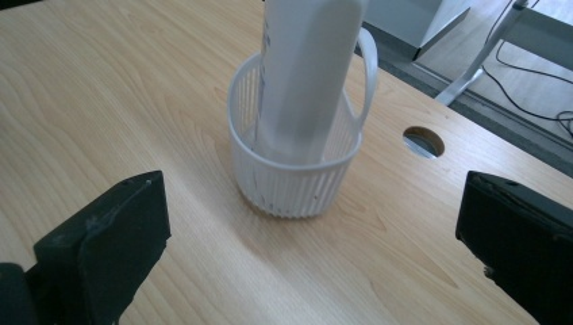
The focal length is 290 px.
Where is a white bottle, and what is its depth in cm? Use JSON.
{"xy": [311, 26], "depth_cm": 14.2}
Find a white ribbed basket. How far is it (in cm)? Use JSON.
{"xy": [289, 190], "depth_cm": 23.2}
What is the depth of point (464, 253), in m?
0.266
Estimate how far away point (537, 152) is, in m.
1.208
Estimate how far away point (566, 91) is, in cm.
148.7
